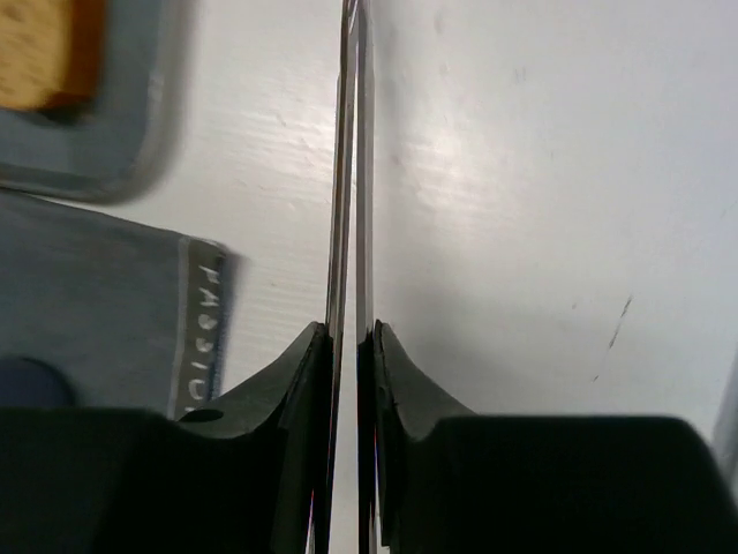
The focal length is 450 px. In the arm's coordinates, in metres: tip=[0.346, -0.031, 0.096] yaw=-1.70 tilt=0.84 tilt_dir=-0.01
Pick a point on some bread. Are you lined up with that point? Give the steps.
Bread: at (50, 37)
Going straight down, the gripper lands at: (378, 308)
Offset right in the image ≈ -0.152 m
Offset up in the image ≈ 0.127 m
Image right, in the arm's axes = (cos(yaw), sin(yaw)) = (cos(-1.70), sin(-1.70)) = (-0.129, -0.992)
Image up, in the arm's axes = (-sin(yaw), cos(yaw)) = (0.992, -0.129)
Move = offset right · image right + offset up · image up = -0.152 · (-0.129, -0.992) + 0.127 · (0.992, -0.129) = (0.146, 0.134) m
Goal = tip + move = (0.346, -0.031) + (0.146, 0.134) = (0.492, 0.103) m
Distance to move = √(0.146² + 0.134²) = 0.198 m
Lined up (within 0.02 m)? 0.198 ≥ 0.02, so no
